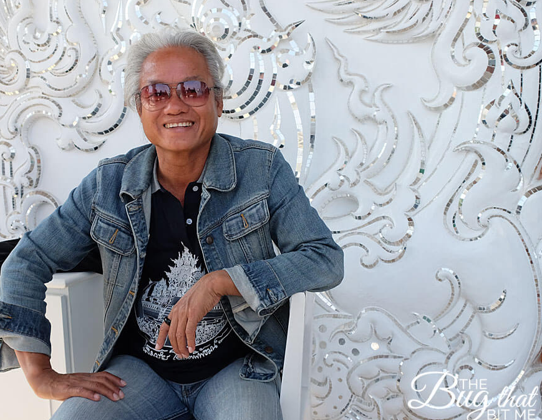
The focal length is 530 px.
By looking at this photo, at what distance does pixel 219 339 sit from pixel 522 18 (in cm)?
141

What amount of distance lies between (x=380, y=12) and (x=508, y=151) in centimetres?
64

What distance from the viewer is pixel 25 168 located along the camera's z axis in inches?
87.5

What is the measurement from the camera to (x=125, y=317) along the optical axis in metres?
1.42

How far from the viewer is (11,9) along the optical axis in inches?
86.5

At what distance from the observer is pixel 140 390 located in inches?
52.0

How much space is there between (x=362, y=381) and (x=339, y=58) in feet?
3.84

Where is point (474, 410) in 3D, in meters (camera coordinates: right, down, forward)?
(0.71, 0.70, 1.88)

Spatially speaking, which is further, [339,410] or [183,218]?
[339,410]

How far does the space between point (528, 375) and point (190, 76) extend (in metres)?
1.52

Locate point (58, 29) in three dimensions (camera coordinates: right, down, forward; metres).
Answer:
(-0.86, -0.73, 2.12)

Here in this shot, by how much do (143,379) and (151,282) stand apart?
0.83ft

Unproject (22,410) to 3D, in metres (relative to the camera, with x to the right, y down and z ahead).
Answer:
(-0.82, 0.66, 1.74)

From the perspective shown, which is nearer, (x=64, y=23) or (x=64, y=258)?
(x=64, y=258)

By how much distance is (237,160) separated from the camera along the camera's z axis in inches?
58.2

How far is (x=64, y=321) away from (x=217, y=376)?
2.04 ft

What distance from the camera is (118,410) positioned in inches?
49.3

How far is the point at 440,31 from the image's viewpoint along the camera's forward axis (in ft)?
5.92

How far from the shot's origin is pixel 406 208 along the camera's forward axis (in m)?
1.88

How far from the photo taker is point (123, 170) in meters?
1.51

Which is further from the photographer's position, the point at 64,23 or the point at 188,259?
the point at 64,23
